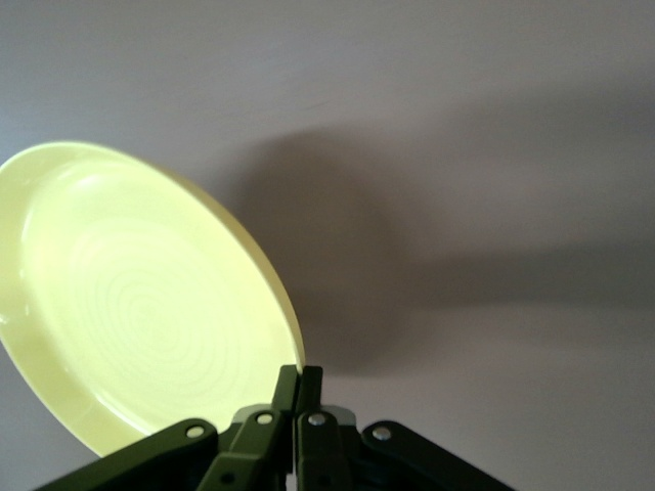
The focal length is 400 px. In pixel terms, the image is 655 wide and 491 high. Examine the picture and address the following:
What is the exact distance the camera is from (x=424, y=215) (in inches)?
9.72

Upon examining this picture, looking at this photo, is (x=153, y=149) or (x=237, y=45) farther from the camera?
(x=153, y=149)

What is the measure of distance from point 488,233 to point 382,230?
0.214 ft

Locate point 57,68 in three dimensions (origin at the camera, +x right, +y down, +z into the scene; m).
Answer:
(-0.208, -0.137, 0.299)

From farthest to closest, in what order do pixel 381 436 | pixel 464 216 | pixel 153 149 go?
pixel 153 149 > pixel 464 216 > pixel 381 436

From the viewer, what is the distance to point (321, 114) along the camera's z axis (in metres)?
0.25

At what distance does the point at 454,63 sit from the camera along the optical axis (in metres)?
0.22

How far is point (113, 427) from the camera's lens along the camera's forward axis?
0.24 meters

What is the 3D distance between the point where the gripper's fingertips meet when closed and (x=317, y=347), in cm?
14.3

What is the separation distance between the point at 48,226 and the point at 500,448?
32.7 centimetres

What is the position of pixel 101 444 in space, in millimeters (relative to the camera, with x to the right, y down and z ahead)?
(-135, 117, 232)

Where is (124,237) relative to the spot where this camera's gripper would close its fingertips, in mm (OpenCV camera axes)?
(-95, -64, 38)

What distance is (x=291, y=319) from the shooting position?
15.9 cm

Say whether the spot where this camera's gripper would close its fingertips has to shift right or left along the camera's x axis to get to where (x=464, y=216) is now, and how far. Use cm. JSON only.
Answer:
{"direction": "right", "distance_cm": 9.2}

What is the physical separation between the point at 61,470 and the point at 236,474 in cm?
48.4

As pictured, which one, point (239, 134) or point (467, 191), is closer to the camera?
point (467, 191)

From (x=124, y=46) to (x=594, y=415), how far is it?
0.40 metres

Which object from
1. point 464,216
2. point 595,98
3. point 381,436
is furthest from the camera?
point 464,216

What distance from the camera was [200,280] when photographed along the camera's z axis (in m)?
0.20

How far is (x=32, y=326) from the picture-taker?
0.24 metres

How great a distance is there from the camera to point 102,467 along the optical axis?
9.6 cm

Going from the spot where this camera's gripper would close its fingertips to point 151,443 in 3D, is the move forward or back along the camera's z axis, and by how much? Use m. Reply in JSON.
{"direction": "back", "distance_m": 0.058}

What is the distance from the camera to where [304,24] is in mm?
236

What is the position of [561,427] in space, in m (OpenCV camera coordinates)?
(0.156, 0.122, 0.265)

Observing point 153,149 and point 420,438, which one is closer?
point 420,438

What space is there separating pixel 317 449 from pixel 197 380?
0.14 metres

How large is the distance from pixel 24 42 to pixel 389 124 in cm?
28.8
